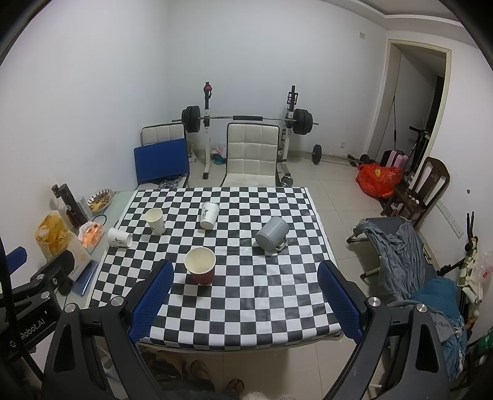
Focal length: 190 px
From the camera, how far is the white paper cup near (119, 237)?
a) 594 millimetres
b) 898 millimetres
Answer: a
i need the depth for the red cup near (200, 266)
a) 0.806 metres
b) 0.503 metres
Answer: b
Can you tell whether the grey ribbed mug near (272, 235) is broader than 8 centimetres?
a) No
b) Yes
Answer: b
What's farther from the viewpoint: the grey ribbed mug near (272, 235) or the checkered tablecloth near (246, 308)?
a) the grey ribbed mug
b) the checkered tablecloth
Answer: a
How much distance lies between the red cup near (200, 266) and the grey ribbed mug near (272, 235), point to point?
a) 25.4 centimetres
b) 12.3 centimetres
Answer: a
